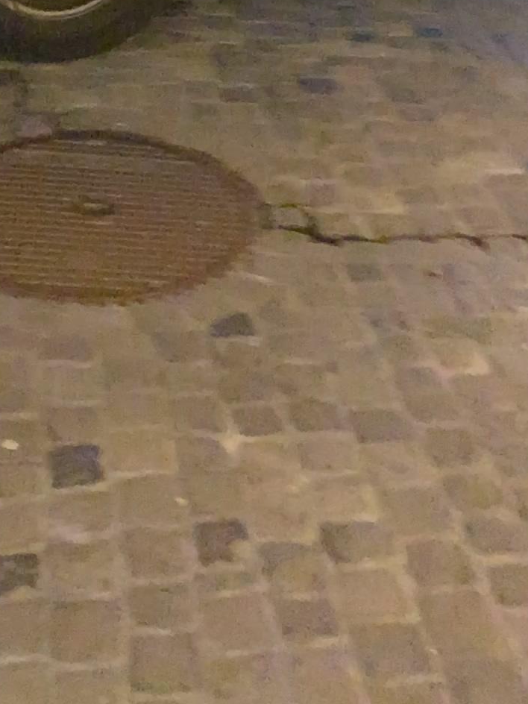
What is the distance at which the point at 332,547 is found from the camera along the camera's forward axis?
1.76m

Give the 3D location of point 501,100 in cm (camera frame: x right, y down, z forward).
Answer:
(62, -66, 310)

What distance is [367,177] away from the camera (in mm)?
2718

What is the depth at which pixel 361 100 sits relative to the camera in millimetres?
3038

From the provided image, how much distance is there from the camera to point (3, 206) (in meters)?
2.49

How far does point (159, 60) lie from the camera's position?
10.3ft

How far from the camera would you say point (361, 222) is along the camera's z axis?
101 inches

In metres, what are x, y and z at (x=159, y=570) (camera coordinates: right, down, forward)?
(-0.15, 0.30, 1.69)

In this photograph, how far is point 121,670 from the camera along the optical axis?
155 cm

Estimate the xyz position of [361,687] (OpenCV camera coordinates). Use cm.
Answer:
(12, 42, 156)

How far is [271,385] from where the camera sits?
6.76 ft

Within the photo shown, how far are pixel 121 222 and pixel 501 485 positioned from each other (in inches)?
39.6

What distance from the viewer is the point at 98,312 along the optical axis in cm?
221
